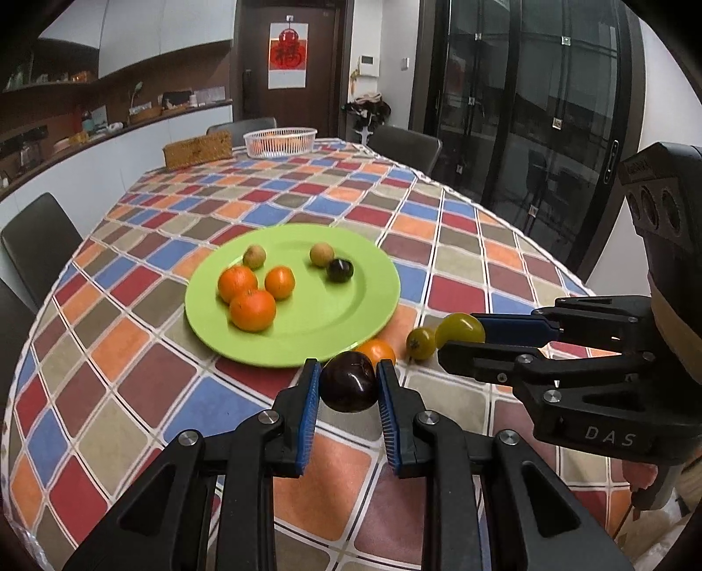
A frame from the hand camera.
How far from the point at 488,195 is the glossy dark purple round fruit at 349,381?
About 65.0 inches
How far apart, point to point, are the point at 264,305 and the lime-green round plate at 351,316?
About 3.1 inches
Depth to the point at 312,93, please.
About 74.7 inches
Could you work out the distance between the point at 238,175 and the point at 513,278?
About 25.9 inches
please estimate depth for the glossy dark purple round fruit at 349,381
About 4.3 inches
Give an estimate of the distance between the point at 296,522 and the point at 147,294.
About 11.6 inches
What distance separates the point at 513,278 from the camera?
About 13.1 inches
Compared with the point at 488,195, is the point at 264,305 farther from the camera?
No
